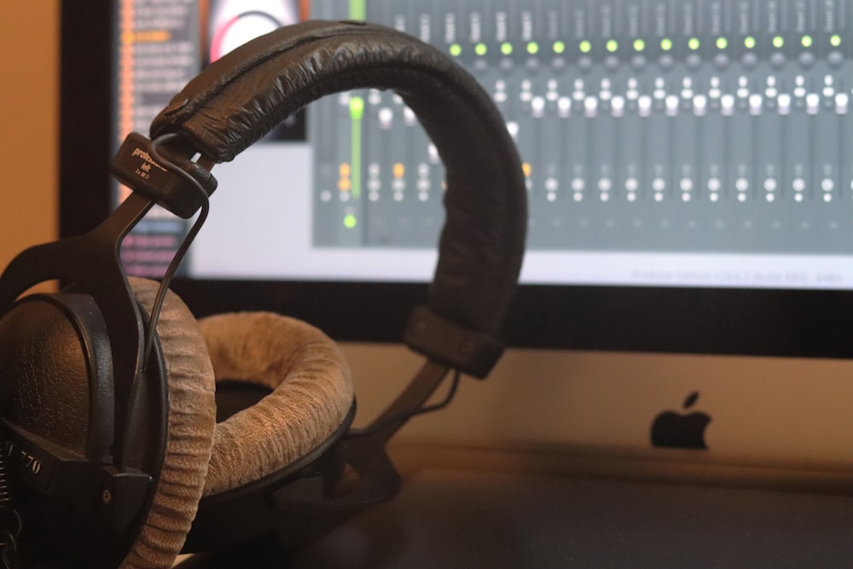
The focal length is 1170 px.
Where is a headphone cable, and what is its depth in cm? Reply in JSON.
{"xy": [180, 249], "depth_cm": 46.5}
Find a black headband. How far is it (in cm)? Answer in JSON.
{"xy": [445, 121], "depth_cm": 59.1}
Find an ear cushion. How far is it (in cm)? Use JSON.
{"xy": [289, 401], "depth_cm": 50.5}
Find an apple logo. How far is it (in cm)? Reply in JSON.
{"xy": [681, 427], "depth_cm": 68.2}
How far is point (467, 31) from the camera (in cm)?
70.4
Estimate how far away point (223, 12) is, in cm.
72.6
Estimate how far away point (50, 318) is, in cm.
46.3
